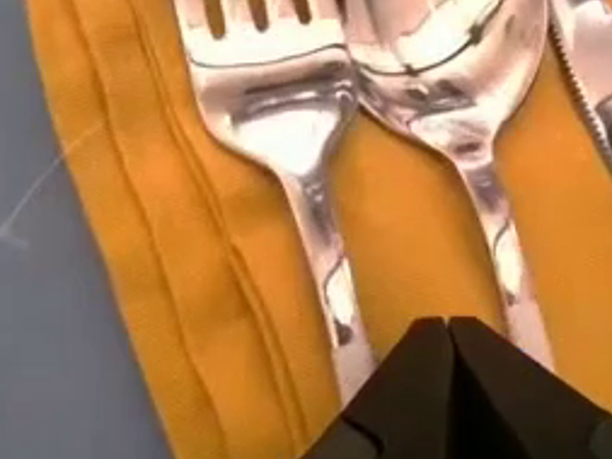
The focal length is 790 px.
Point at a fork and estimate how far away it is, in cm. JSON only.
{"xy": [272, 73], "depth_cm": 12.2}
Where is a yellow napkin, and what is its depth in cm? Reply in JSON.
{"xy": [185, 206], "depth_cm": 11.7}
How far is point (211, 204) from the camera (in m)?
0.117
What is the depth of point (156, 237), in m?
0.115
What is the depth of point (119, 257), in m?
0.116
